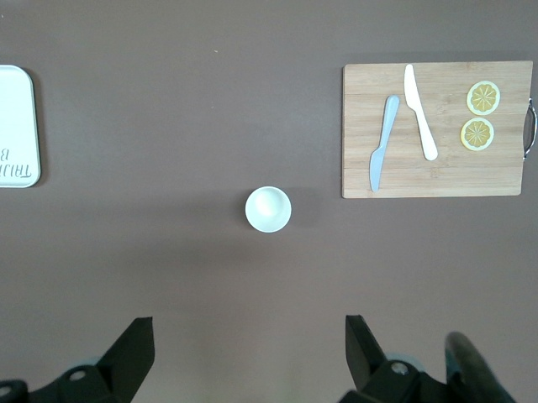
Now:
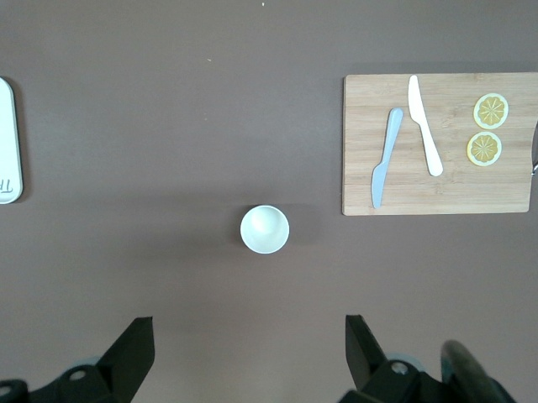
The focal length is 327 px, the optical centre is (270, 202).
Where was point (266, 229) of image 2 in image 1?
[270, 210]
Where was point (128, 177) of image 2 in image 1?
[139, 162]
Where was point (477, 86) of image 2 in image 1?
[470, 75]
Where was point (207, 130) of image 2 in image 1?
[213, 117]
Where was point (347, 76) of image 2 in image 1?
[346, 66]
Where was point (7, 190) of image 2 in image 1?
[26, 174]
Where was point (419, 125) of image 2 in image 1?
[414, 112]
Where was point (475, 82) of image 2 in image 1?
[468, 71]
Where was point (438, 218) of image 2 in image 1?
[434, 201]
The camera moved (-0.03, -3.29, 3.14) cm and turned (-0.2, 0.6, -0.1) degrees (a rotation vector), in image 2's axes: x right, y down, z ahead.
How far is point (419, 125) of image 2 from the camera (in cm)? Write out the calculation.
Same point in image 1: (414, 112)
Lens distortion: small
Without the rotation = (414, 112) rotated by (0.2, -0.6, 0.1) degrees = (410, 111)
Disparity in y = 111 - 125 = -14 px
Pixels from centre = 111 - 202 = -91 px
Depth = (focal length * move down - pixels from centre * move ahead) / disparity = (327 * (-3.29) - (-91) * 3.14) / (-14) = (-1075.83 - (-285.74)) / (-14) = -790.09 / (-14) = 56.4 cm
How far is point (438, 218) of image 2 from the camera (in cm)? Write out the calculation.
Same point in image 1: (434, 201)
Lens distortion: small
Without the rotation = (434, 201) rotated by (0.2, -0.6, 0.1) degrees = (430, 200)
Disparity in y = 200 - 218 = -18 px
Pixels from centre = 200 - 202 = -2 px
Depth = (focal length * move down - pixels from centre * move ahead) / disparity = (327 * (-3.29) - (-2) * 3.14) / (-18) = (-1075.83 - (-6.28)) / (-18) = -1069.55 / (-18) = 59.4 cm
